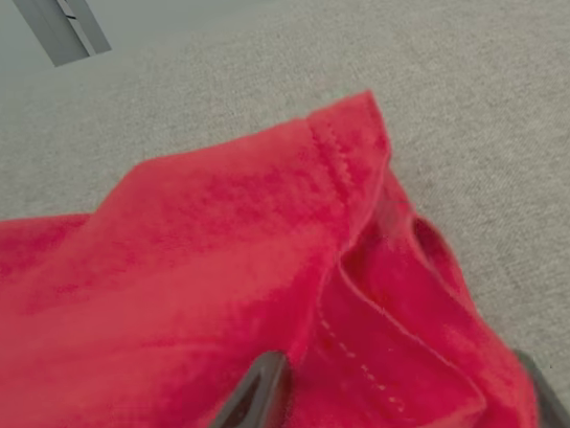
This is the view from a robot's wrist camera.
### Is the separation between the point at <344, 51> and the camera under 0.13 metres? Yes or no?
No.

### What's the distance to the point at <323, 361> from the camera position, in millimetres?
~93 millimetres.

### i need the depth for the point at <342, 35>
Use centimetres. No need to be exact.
~23 centimetres.

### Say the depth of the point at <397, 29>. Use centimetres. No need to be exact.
~22 centimetres.

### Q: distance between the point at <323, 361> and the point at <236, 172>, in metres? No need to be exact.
~0.06 metres.

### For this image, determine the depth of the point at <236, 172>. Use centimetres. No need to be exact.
~13 centimetres.

